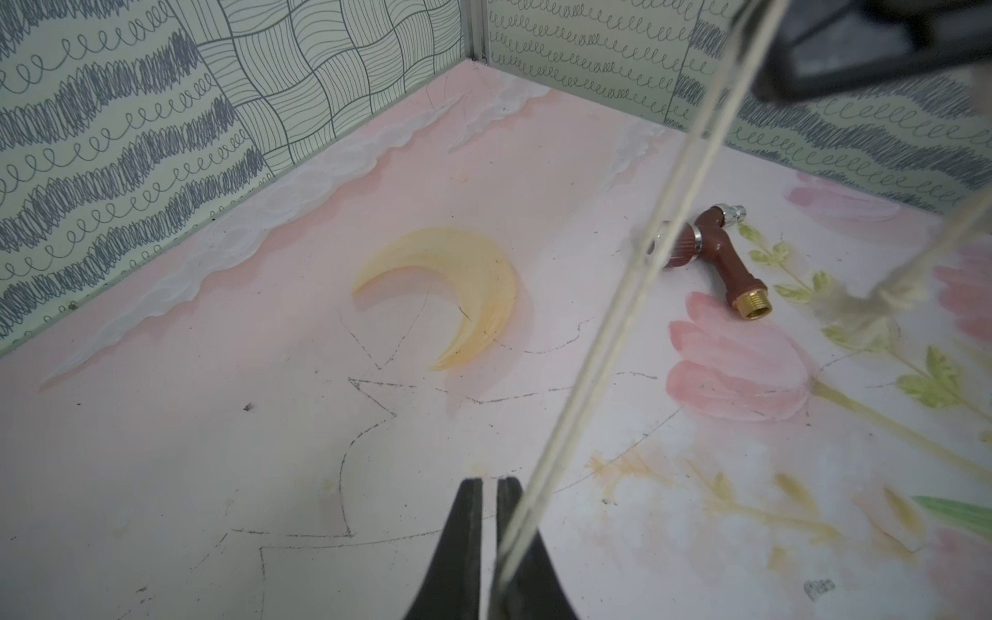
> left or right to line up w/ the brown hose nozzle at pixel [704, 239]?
right
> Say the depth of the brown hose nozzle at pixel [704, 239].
roughly 30.2 cm
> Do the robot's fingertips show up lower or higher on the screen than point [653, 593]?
higher
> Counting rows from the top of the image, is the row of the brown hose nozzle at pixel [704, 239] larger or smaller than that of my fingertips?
smaller
